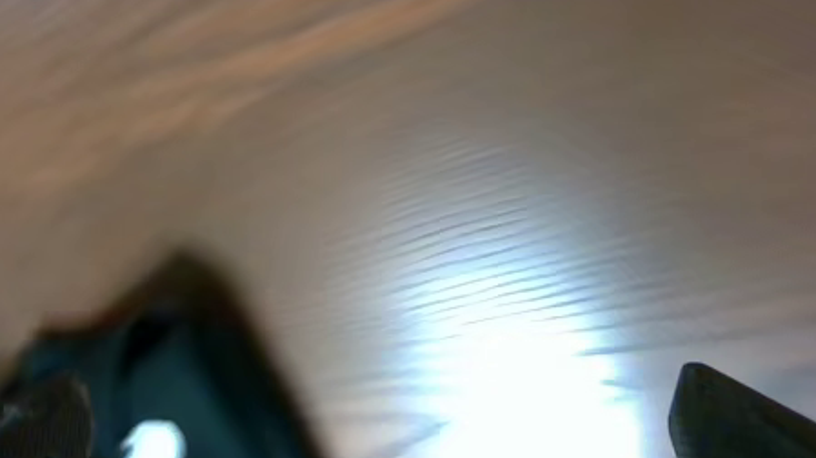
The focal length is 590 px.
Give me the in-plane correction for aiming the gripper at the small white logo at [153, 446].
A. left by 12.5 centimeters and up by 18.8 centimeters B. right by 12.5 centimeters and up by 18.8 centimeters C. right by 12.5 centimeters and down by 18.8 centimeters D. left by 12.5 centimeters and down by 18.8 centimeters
D

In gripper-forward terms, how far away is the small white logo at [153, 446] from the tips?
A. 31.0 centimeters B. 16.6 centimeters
B

